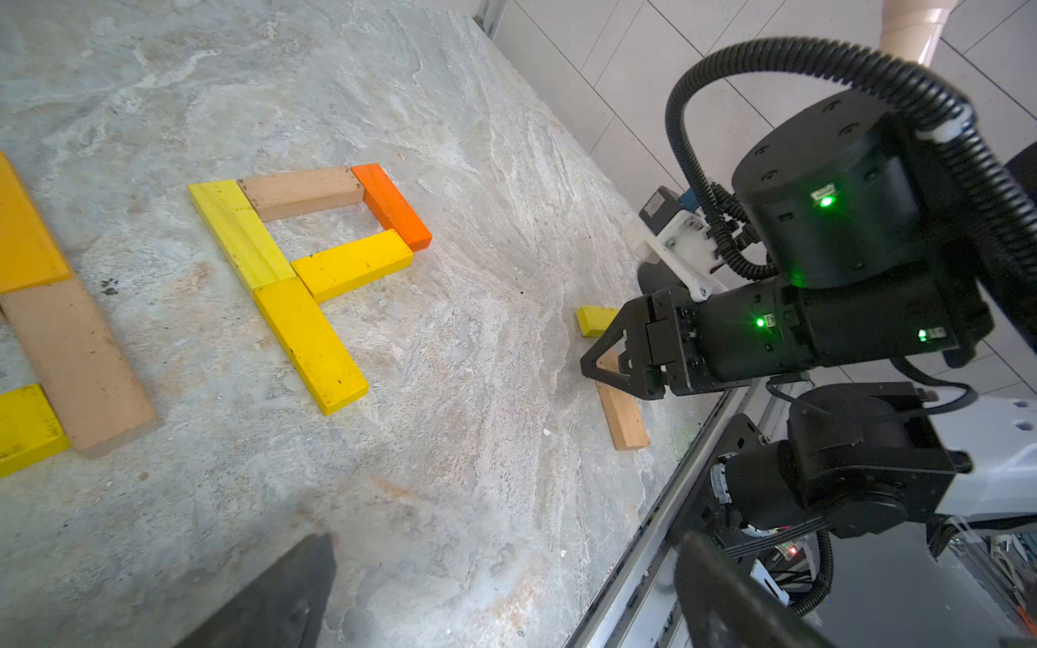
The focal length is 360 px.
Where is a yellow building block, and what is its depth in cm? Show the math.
Position in the image: (347, 266)
Edges: (304, 283), (404, 242)
Span in the image = √((404 − 304)² + (283 − 242)²) = 108 px
Real span ≈ 8.4 cm
Depth = focal length × real span / span in the image = 360 × 8.4 / 108 = 28.0 cm
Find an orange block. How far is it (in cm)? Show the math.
Position in the image: (397, 217)
Edges: (359, 166), (421, 249)
Span in the image = √((421 − 359)² + (249 − 166)²) = 104 px
Real span ≈ 9.2 cm
Depth = focal length × real span / span in the image = 360 × 9.2 / 104 = 31.8 cm
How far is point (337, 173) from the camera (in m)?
0.313
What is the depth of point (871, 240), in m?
0.158
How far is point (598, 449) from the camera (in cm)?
31.0
